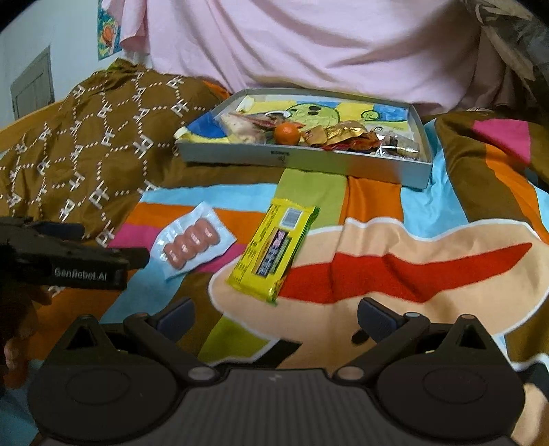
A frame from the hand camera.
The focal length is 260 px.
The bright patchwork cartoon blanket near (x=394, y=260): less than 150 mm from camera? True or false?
False
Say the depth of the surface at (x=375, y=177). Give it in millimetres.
About 280 mm
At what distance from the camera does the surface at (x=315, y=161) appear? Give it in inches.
About 11.4 in
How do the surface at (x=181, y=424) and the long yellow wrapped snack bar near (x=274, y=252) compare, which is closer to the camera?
The surface at (x=181, y=424)
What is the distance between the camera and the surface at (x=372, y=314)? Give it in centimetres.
About 10.9 cm
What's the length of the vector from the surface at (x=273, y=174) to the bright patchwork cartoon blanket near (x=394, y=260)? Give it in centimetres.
About 17.8 cm
